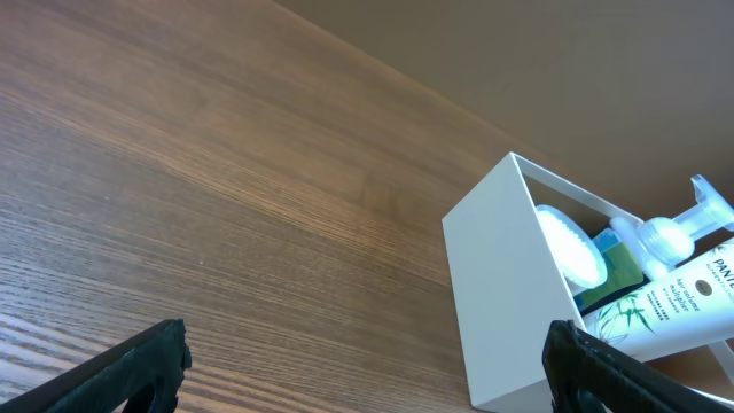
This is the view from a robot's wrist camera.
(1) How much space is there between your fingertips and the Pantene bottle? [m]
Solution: 0.297 m.
